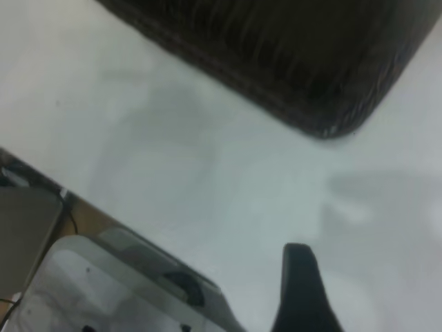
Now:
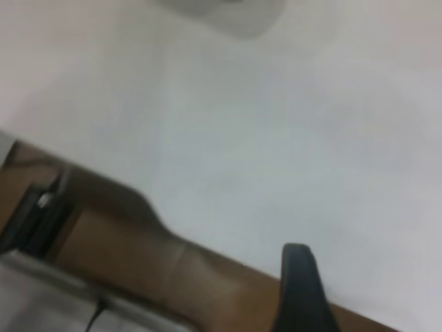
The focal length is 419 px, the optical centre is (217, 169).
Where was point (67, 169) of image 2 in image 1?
[157, 257]
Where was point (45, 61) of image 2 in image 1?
[144, 150]
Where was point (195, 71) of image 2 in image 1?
[279, 175]
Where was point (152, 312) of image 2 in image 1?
out of view
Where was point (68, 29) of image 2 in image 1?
[165, 119]
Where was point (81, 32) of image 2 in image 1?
[177, 124]
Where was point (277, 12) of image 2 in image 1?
[374, 119]
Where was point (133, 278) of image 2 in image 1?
out of view
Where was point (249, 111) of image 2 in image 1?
[330, 224]
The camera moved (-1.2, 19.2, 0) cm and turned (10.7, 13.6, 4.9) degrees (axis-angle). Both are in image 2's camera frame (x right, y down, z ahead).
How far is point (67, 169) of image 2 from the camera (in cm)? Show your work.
Match in image 1: (157, 257)
Lens distortion: small
Without the rotation = (157, 257) rotated by (-10.7, -13.6, -4.9) degrees = (55, 363)
Disparity in y = 363 − 169 = 194 px
Pixels from centre = 363 − 169 = 194 px
Depth = (focal length × move down − pixels from centre × move ahead) / disparity = (419 × 19.2 − 194 × 0) / 194 = (8044.8 − 0) / 194 = 8044.8 / 194 = 41.5 cm
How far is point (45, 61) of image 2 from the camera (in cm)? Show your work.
Match in image 1: (144, 150)
Lens distortion: small
Without the rotation = (144, 150) rotated by (-10.7, -13.6, -4.9) degrees = (35, 242)
Disparity in y = 242 − 61 = 181 px
Pixels from centre = 242 − 169 = 73 px
Depth = (focal length × move down − pixels from centre × move ahead) / disparity = (419 × 19.2 − 73 × 0) / 181 = (8044.8 − 0) / 181 = 8044.8 / 181 = 44.4 cm
